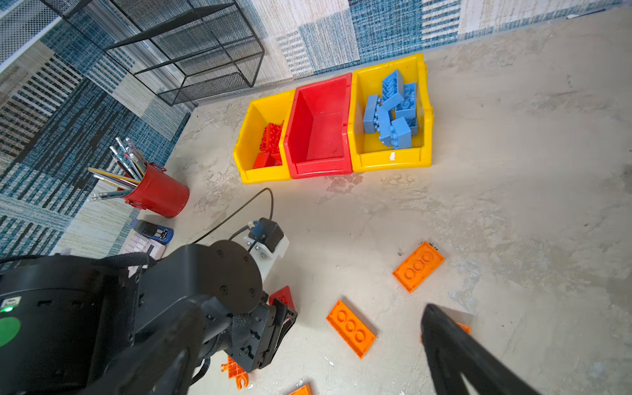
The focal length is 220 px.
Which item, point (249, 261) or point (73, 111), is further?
point (73, 111)

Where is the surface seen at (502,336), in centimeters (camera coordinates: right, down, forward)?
(21.6, 15.0, 25.2)

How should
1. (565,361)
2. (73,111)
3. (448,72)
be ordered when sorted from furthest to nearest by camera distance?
(73,111) > (448,72) > (565,361)

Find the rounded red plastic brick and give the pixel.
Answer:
(282, 296)

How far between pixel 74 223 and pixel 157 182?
28.1 cm

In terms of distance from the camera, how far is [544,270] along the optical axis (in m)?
0.262

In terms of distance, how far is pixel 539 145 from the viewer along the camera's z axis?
32.1cm

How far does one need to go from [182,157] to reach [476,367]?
2.585 ft

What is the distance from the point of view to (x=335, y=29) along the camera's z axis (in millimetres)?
526

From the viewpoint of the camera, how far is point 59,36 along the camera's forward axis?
0.546 meters

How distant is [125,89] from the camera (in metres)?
0.669

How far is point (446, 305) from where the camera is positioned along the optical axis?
0.283 m

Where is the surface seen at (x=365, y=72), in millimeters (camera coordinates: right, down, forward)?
(98, -213, 410)

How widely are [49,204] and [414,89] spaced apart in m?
0.852

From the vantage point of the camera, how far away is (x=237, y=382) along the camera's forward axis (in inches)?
12.72

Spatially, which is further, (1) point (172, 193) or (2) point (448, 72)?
(1) point (172, 193)

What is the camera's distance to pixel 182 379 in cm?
8.3

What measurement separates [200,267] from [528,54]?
0.582 meters
